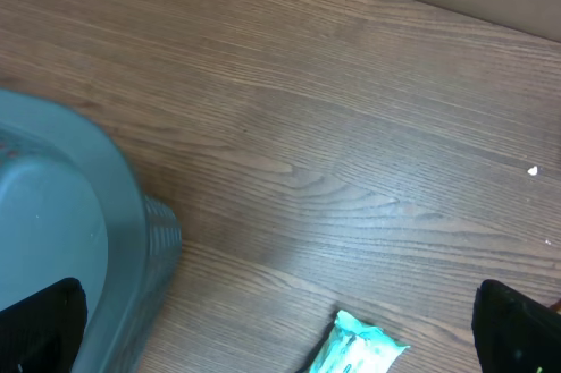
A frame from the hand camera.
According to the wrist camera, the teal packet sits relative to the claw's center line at 26.9 centimetres down.
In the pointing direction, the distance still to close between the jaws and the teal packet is 19.2 centimetres.
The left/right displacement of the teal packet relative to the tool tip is 9.0 centimetres right.
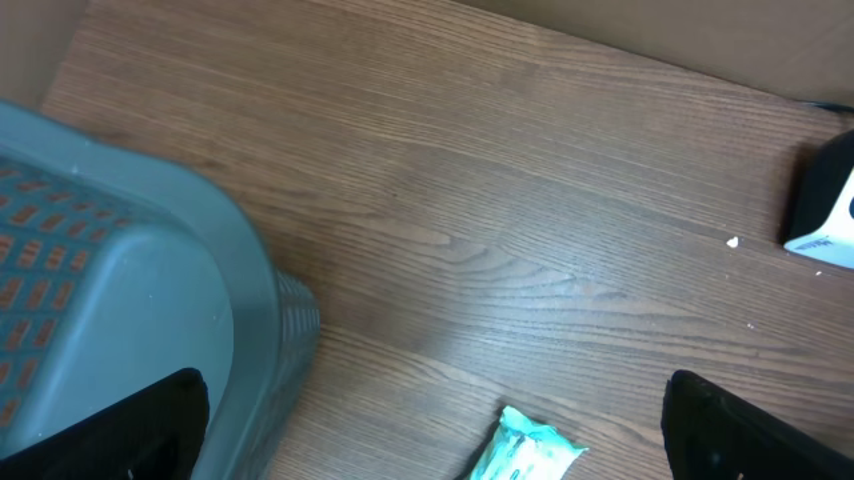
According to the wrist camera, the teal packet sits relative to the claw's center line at 26.9 centimetres down.
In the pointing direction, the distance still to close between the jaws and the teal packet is 19.2 centimetres.
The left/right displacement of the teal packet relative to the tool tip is 9.0 centimetres right.
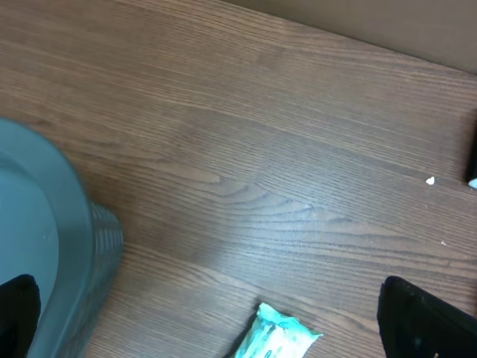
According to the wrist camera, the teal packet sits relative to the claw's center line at 26.9 centimetres down.
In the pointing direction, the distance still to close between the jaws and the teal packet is 19.2 centimetres.
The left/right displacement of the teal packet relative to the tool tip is 9.0 centimetres right.
